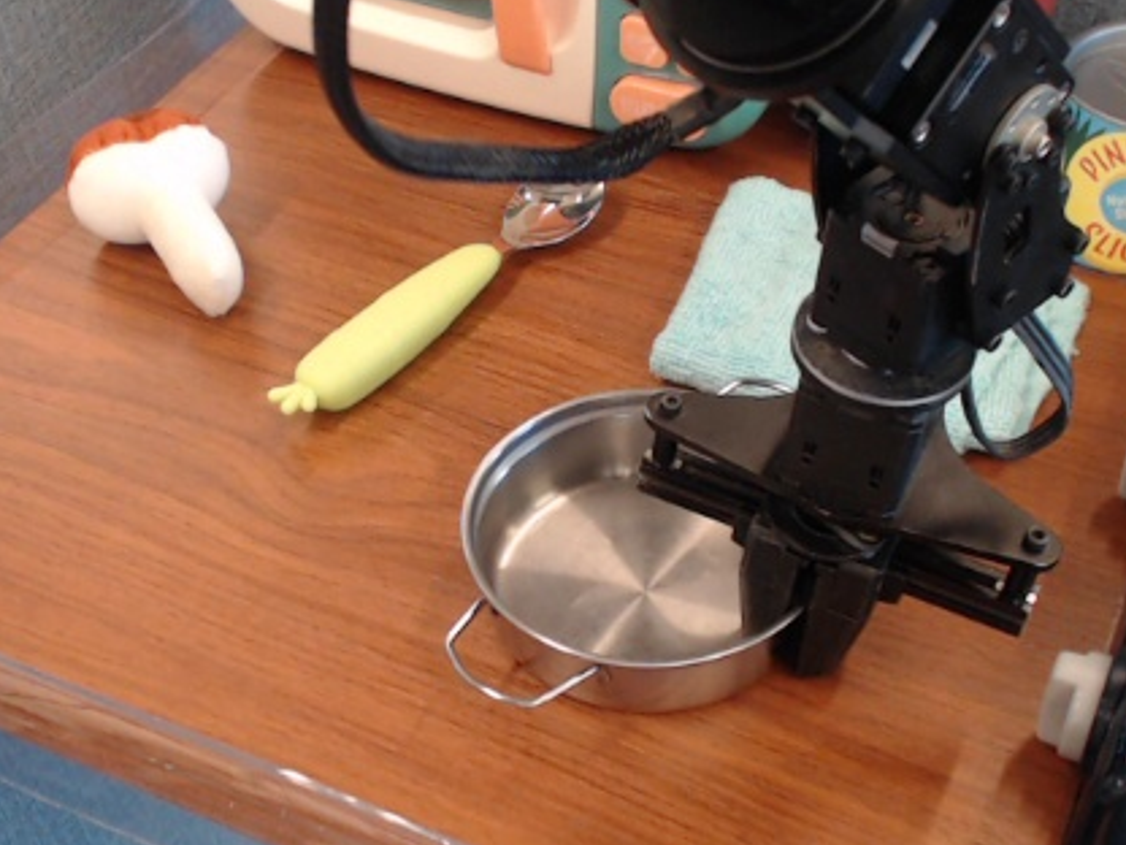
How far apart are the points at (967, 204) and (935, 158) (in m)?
0.024
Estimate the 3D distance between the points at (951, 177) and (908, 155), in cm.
1.8
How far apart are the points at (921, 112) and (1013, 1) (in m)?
0.023
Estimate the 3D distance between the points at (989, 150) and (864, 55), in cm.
6.4
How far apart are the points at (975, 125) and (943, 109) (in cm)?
1.3
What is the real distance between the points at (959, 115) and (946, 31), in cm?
1.4
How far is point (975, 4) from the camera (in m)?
0.276
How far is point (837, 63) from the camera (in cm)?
24.0
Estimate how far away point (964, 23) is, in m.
0.277
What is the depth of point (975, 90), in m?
0.281
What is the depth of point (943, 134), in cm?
28.2
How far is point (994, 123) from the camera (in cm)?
29.1
